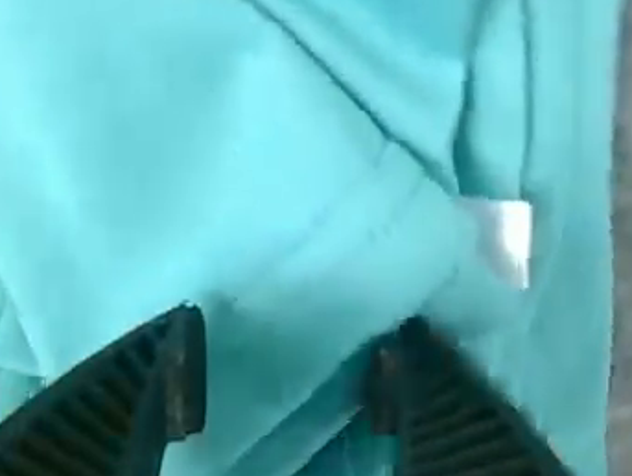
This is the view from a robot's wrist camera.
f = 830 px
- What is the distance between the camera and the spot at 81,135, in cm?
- roughly 13.0 cm
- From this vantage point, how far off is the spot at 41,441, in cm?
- roughly 9.7 cm
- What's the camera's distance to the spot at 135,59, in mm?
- roughly 127 mm
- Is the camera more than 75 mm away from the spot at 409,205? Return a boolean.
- true
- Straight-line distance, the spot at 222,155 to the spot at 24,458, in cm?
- roughly 5.6 cm
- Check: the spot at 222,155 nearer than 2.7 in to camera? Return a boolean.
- false
